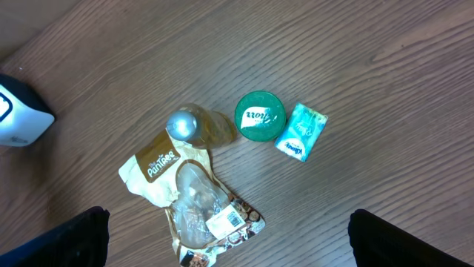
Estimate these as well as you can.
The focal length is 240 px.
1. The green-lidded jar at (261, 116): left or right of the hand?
right
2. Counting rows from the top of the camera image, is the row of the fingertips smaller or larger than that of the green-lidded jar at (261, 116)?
Larger.
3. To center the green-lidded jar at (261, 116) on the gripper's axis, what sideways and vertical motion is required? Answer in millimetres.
31 right; 34 down
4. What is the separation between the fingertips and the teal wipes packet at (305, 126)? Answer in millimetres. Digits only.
278
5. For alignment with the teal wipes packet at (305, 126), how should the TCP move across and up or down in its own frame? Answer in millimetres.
101 right; 66 down
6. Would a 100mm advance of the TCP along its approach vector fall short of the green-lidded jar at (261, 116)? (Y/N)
Y.
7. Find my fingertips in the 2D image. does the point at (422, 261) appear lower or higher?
Lower.
